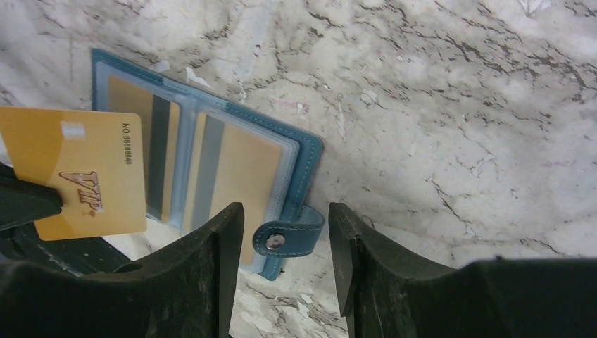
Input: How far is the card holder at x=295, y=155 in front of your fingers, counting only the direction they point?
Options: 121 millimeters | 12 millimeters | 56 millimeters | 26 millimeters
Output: 26 millimeters
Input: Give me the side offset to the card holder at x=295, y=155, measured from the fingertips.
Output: 4 millimeters right
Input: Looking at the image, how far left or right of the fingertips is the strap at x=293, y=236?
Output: 3 millimeters right
